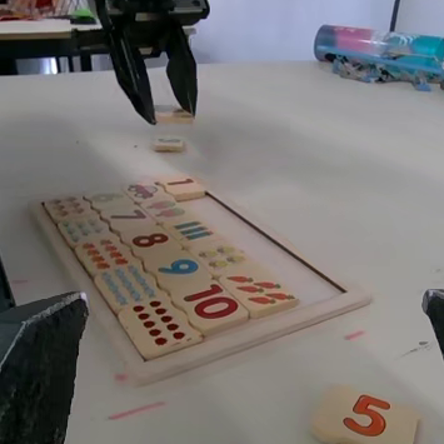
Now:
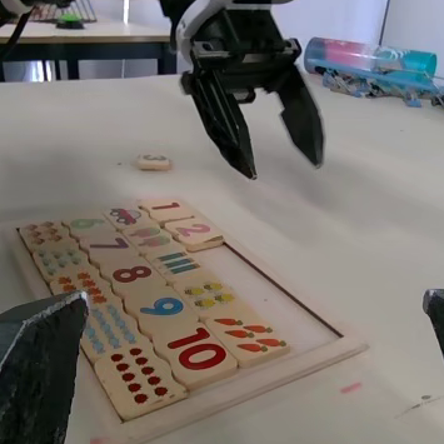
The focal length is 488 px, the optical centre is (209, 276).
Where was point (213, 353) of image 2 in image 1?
[226, 305]
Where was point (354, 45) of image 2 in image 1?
[363, 32]
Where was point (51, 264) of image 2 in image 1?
[75, 233]
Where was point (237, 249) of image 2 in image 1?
[247, 219]
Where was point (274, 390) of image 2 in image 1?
[282, 336]
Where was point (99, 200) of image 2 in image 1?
[117, 178]
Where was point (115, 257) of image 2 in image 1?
[134, 226]
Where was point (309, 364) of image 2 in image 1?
[315, 315]
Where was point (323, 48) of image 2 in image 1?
[333, 35]
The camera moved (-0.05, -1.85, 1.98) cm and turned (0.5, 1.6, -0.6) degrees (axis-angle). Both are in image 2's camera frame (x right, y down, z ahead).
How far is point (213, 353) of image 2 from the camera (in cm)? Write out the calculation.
Same point in image 1: (226, 305)
Lens distortion: small
With the camera's turn undone = (226, 305) rotated by (-0.5, -1.6, 0.6) degrees = (212, 309)
Disparity in y = 309 - 353 = -44 px
Pixels from centre = 309 - 276 = 33 px
Depth = (focal length * move down - pixels from centre * move ahead) / disparity = (488 * (-1.85) - 33 * 1.98) / (-44) = (-902.8 - 65.34) / (-44) = -968.14 / (-44) = 22.0 cm
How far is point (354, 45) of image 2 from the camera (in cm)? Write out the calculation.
Same point in image 1: (363, 32)
Lens distortion: small
With the camera's turn undone = (363, 32) rotated by (-0.5, -1.6, 0.6) degrees = (350, 41)
Disparity in x = 350 - 354 = -4 px, too small to triangulate
Estimated depth ≈ 84.9 cm
